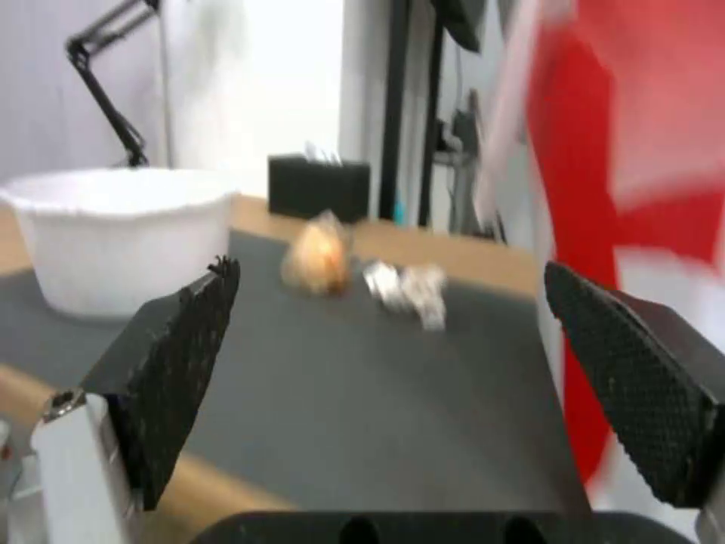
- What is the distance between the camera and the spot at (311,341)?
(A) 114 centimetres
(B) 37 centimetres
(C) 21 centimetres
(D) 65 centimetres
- (B) 37 centimetres
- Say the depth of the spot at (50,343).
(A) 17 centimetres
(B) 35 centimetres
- (B) 35 centimetres
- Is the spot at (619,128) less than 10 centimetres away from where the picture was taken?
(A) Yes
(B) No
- (B) No
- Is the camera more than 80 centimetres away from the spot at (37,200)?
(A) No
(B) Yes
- (A) No
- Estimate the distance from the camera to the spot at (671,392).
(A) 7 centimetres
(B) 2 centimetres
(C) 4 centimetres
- (A) 7 centimetres
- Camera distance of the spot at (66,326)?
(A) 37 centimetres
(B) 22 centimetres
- (A) 37 centimetres
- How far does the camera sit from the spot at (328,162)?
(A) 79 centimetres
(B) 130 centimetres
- (A) 79 centimetres
